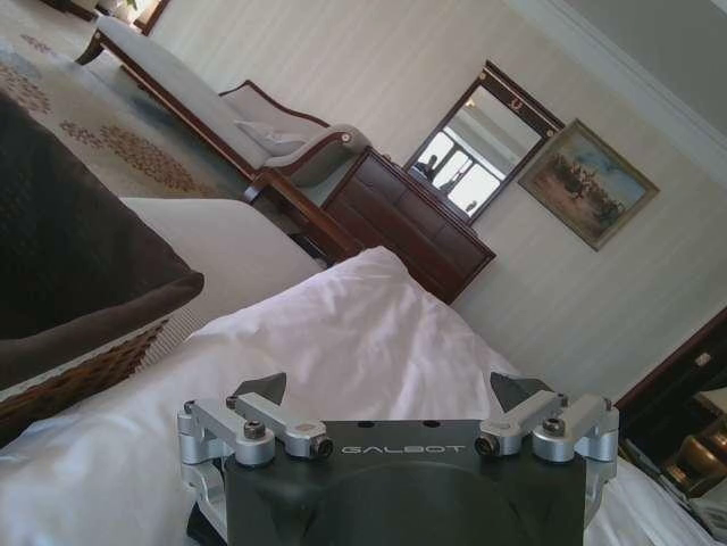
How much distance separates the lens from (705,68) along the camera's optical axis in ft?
8.579

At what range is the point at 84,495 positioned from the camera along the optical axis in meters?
0.254

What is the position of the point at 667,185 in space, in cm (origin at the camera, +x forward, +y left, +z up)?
(318.0, -215.7, 65.8)

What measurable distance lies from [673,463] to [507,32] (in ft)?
9.577

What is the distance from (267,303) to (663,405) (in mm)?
3552

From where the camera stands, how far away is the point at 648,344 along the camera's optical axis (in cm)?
336.2

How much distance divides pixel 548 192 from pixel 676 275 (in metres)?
1.114

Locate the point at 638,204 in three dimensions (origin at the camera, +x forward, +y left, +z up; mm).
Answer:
(3222, -1977, 535)

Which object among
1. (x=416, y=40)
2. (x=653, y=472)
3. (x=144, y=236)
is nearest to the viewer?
(x=144, y=236)

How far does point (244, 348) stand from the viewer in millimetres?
487

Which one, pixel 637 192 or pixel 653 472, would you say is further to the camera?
pixel 637 192

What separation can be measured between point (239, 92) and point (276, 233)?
2.369m

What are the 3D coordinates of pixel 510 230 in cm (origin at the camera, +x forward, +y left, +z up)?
(340.4, -110.1, 36.3)

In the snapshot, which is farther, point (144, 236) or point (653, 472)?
point (653, 472)

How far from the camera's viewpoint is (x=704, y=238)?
3.192m

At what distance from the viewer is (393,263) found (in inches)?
60.73

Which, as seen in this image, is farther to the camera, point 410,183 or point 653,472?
point 410,183

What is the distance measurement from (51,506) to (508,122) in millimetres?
3480

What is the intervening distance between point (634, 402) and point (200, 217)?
3389 mm

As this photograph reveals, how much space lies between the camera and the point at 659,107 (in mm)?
3110

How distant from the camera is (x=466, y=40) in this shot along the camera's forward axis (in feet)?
10.637

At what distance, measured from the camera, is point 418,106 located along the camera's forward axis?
3367mm

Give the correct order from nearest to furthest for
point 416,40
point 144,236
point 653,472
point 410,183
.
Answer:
point 144,236, point 653,472, point 410,183, point 416,40
